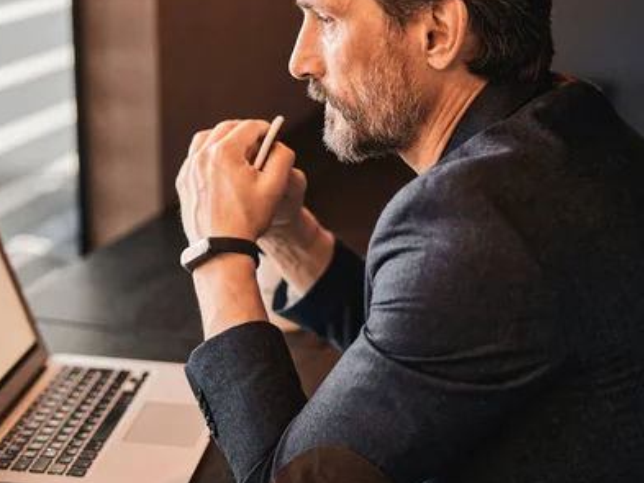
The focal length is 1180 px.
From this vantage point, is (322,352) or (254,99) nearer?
(322,352)

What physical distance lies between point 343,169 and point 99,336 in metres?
0.95

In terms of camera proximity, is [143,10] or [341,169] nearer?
[143,10]

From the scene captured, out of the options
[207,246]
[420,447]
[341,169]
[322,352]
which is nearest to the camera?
[420,447]

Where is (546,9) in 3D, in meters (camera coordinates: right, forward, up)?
(0.21, 1.12, 0.22)

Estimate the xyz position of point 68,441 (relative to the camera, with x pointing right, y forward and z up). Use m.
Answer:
(-0.26, 1.22, -0.21)

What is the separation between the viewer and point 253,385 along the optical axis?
101 centimetres

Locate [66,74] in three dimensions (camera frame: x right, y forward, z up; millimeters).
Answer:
(-461, 2120, 302)

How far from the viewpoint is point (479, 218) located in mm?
927

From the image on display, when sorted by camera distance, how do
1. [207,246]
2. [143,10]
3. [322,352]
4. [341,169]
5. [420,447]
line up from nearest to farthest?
[420,447] → [207,246] → [322,352] → [143,10] → [341,169]

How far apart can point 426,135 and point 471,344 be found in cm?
29

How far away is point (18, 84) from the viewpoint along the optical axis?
2.04 meters

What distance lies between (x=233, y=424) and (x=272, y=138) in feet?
1.16

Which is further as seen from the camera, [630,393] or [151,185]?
[151,185]

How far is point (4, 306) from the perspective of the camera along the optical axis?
4.51ft

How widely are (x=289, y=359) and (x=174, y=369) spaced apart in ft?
1.39

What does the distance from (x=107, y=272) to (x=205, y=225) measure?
682 mm

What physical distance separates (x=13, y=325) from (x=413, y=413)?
0.63m

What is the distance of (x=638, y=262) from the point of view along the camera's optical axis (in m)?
0.96

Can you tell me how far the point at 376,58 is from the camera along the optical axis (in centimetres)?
110

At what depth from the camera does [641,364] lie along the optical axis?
95 centimetres

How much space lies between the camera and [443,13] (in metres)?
1.06

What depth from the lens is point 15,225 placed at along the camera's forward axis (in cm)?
212
